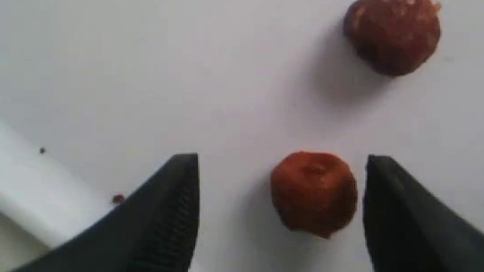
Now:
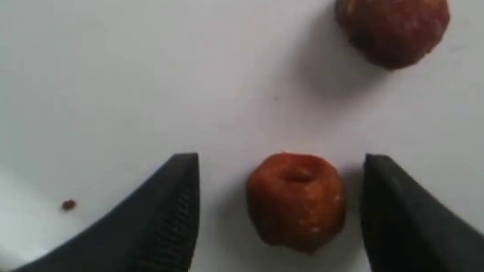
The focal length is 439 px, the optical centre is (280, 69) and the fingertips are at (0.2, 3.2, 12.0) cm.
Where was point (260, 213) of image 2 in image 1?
[282, 201]
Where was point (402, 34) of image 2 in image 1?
[400, 46]
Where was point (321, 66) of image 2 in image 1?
[332, 75]
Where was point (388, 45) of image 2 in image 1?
[389, 55]
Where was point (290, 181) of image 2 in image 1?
[308, 174]
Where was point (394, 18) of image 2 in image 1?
[393, 32]
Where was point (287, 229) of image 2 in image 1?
[306, 215]
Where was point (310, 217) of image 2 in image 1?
[326, 205]
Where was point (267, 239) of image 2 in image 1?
[289, 224]
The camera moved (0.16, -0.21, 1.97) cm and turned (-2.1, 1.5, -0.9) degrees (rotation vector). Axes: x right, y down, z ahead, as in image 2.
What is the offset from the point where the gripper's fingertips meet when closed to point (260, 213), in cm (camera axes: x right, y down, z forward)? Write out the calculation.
Match in image 1: (282, 201)
Lens distortion: small
With the camera's turn undone = (282, 201) rotated by (2.1, -1.5, 0.9) degrees = (269, 184)
Parallax in y = 184 − 213 = -29 px
Pixels from centre = 184 − 69 = 115 px
Depth = (focal length × move down − pixels from centre × move ahead) / parallax = (439 × (-0.21) − 115 × 1.97) / (-29) = (-92.19 − 226.55) / (-29) = -318.74 / (-29) = 11.0 cm
Right of the camera = (x − centre x) × depth / focal length = (260 − 280) × 11.0 / 439 = -0.5 cm
Down from the camera = (y − centre y) × depth / focal length = (213 − 69) × 11.0 / 439 = 3.6 cm
Offset = (right, down, depth) − fingertips = (-0.5, 3.6, 11.0) − (0.2, 3.2, 12.0) = (-0.7, 0.4, -1.0) cm
Would closing now pinch that exact spot? yes
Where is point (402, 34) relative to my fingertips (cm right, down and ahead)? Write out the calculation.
Match in image 1: (400, 46)
Lens distortion: small
With the camera's turn undone = (400, 46) rotated by (2.1, -1.5, 0.9) degrees = (388, 32)
Parallax in x = 388 − 402 = -14 px
Pixels from centre = 388 − 280 = 108 px
Depth = (focal length × move right − pixels from centre × move ahead) / parallax = (439 × 0.16 − 108 × 1.97) / (-14) = (70.24 − 212.76) / (-14) = -142.52 / (-14) = 10.2 cm
Right of the camera = (x − centre x) × depth / focal length = (402 − 280) × 10.2 / 439 = 2.8 cm
Down from the camera = (y − centre y) × depth / focal length = (34 − 69) × 10.2 / 439 = -0.8 cm
Offset = (right, down, depth) − fingertips = (2.8, -0.8, 10.2) − (0.2, 3.2, 12.0) = (2.6, -4.0, -1.8) cm
Would closing now pinch that exact spot? no
